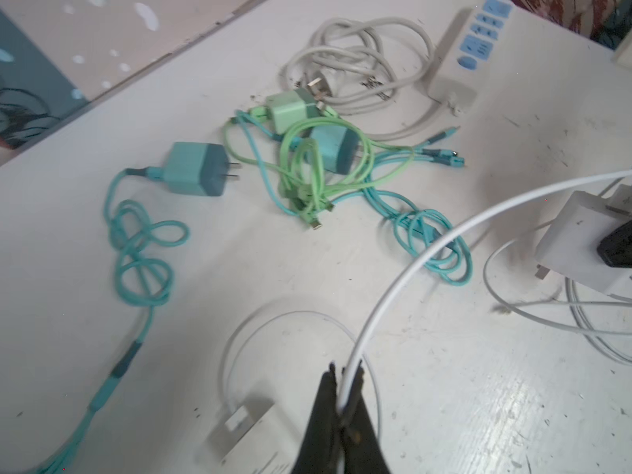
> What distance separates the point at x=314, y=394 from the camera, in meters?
Approximately 0.197m.
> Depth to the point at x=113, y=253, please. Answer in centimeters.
Approximately 24.3cm.
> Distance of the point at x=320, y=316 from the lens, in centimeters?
Approximately 21.7cm.
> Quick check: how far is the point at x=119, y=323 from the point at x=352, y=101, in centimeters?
Approximately 29.7cm.
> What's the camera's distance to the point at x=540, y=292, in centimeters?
Approximately 21.7cm.
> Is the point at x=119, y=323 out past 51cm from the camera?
No.
